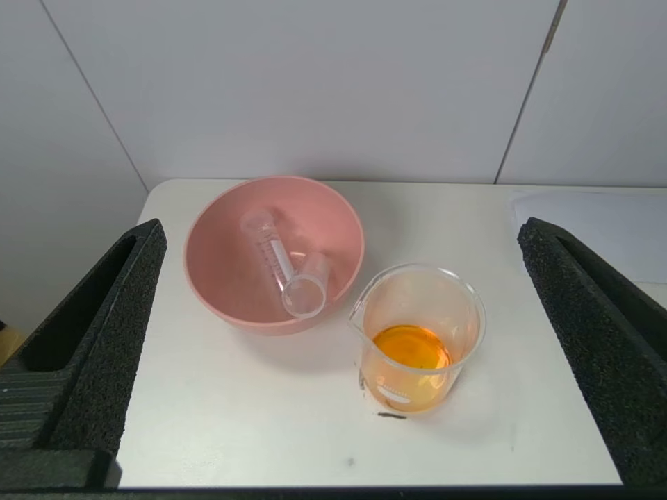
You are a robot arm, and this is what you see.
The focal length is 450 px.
Is it the case that the surface at x=244, y=146 is closer to the camera than the pink bowl at x=217, y=278? Answer: Nope.
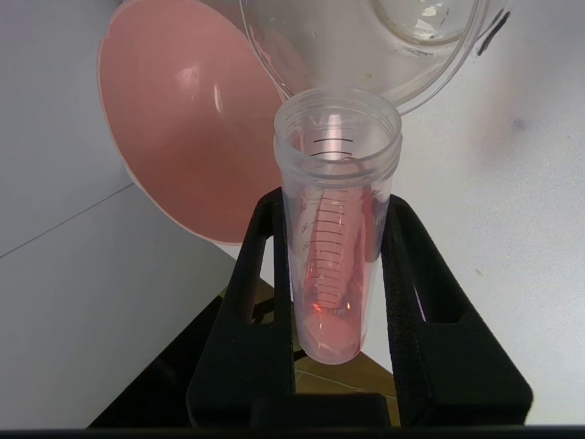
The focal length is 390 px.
Is it the case that the surface at x=110, y=234 is closer to the camera than the surface at x=551, y=227? Answer: Nope.
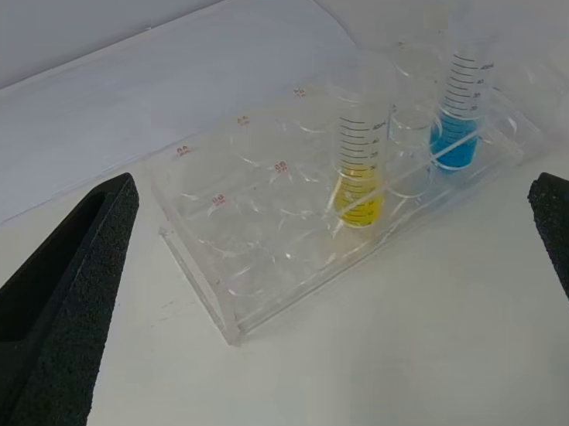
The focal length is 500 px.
Is it the case that the surface at x=315, y=322 is closer to the camera than the paper sheet at x=129, y=108? Answer: Yep.
